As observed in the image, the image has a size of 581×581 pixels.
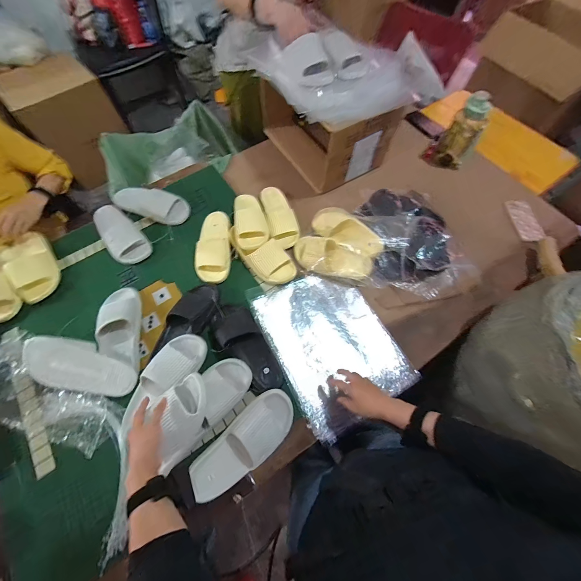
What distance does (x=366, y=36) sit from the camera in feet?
5.049

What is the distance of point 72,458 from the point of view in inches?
22.57

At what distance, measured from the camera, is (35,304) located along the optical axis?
0.715 meters

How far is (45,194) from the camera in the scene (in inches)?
30.51

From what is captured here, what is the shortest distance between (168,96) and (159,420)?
211.3 cm

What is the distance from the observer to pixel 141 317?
2.289 ft

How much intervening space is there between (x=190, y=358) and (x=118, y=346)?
7.95 inches

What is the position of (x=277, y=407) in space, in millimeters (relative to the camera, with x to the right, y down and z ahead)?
(-30, 264, 583)

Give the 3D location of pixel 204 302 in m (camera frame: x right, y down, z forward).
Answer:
(-0.230, 0.032, 0.691)

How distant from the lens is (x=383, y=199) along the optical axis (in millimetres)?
758

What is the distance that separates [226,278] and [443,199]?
866 mm

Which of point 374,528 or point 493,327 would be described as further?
point 493,327

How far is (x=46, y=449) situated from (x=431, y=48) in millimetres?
1848

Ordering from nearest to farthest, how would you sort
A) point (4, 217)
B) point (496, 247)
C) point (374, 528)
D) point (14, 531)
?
point (374, 528)
point (14, 531)
point (4, 217)
point (496, 247)

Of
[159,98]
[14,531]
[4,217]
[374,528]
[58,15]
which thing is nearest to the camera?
[374,528]

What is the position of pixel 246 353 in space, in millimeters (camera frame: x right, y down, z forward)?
(-110, 159, 646)

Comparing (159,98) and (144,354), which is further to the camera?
(159,98)

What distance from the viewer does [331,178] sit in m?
0.829

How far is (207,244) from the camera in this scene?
75.4cm

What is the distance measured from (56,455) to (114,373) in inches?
8.01

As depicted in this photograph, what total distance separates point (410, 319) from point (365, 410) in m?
0.364

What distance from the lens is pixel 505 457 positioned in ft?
1.152

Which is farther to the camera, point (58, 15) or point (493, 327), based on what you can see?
point (58, 15)
